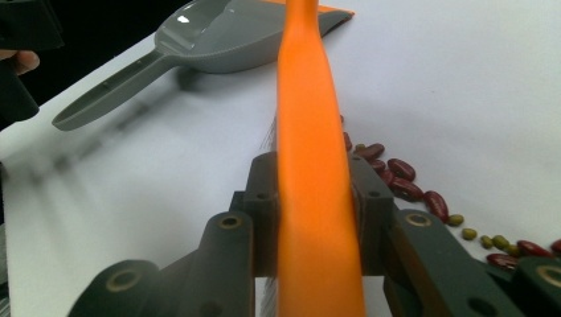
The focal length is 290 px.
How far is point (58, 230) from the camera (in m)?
0.203
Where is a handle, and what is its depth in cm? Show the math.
Position in the image: (114, 91)
Endpoints: (59, 128), (168, 55)
Span in the image = √((168 − 59)² + (128 − 55)²) = 131 px
Actual span ≈ 10.1 cm
Distance = focal length × actual span ÷ span in the image = 290 × 10.1 ÷ 131 = 22.4 cm
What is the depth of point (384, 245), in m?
0.073
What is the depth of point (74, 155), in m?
0.260
